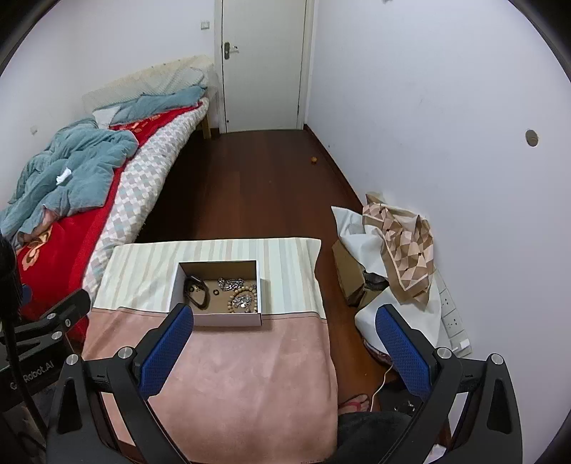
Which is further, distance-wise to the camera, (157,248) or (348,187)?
(348,187)

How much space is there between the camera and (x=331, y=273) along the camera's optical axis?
105.7 cm

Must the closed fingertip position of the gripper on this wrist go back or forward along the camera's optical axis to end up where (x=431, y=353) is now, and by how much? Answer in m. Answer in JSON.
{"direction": "back", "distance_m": 0.064}

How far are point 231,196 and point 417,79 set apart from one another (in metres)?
1.267

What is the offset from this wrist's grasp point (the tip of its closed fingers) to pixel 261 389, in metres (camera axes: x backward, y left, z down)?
(-0.214, 0.043, 0.236)

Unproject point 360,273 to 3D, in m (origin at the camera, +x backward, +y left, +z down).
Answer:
(-0.818, -0.301, 0.118)

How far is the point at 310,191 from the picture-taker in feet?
4.873

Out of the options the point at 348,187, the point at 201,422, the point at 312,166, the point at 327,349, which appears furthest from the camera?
the point at 312,166

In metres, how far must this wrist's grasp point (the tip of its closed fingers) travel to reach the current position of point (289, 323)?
0.335

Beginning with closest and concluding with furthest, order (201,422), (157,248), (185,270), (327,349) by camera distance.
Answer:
(201,422)
(327,349)
(185,270)
(157,248)

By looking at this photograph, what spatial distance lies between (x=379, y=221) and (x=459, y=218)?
1.286 ft

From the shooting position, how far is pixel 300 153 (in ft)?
6.128

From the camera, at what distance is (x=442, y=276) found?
0.665 m

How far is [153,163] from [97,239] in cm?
48.7

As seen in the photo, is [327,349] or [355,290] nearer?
[327,349]

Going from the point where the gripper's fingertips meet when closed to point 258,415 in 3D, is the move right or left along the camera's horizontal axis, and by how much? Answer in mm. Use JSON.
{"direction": "left", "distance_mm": 47}

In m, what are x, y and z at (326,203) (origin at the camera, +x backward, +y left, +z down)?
(-1.410, -0.282, -0.258)

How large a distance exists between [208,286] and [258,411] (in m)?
0.293

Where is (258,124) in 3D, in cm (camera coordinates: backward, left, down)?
(-216.8, 27.2, -131.1)

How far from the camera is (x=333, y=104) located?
143.7 cm

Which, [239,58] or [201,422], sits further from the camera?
[239,58]

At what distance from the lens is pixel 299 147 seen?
1957mm

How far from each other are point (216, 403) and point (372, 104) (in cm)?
136.8

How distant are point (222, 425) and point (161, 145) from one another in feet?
3.910

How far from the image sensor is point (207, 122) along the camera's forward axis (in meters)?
1.928

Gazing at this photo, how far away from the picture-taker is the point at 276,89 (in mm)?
1877

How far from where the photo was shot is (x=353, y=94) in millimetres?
1119
